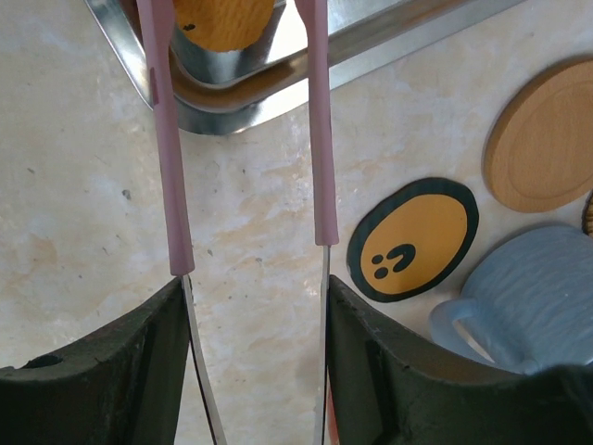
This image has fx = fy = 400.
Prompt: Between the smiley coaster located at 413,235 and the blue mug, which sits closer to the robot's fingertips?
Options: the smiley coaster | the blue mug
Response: the smiley coaster

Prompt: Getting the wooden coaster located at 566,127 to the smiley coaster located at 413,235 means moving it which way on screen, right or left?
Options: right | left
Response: left

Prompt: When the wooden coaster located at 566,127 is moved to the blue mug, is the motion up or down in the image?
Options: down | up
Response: down

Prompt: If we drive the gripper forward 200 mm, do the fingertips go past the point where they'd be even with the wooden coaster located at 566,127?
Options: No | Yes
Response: Yes

